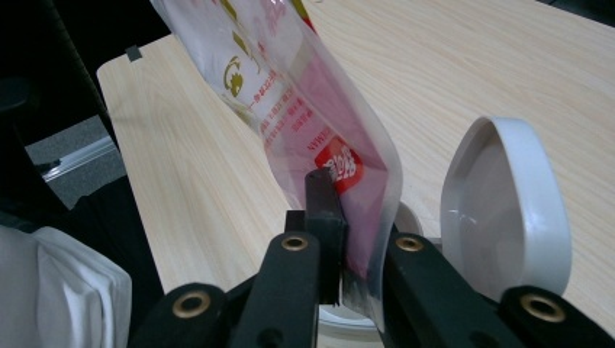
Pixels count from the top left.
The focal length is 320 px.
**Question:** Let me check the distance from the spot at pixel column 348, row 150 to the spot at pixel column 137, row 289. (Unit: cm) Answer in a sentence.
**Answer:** Taking depth into account, the spot at pixel column 348, row 150 and the spot at pixel column 137, row 289 are 36.7 centimetres apart.

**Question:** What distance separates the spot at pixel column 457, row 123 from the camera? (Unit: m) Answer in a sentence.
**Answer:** Looking through the camera, the spot at pixel column 457, row 123 is about 0.341 metres away.

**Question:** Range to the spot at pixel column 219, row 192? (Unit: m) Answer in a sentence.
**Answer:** The spot at pixel column 219, row 192 lies at roughly 0.333 metres from the camera.

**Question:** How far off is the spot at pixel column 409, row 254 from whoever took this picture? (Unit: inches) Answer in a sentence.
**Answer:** In camera coordinates, the spot at pixel column 409, row 254 has a depth of 2.7 inches.

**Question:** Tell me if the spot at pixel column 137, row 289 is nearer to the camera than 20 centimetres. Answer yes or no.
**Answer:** No

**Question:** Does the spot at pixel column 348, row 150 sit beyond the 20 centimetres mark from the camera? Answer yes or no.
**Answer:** No

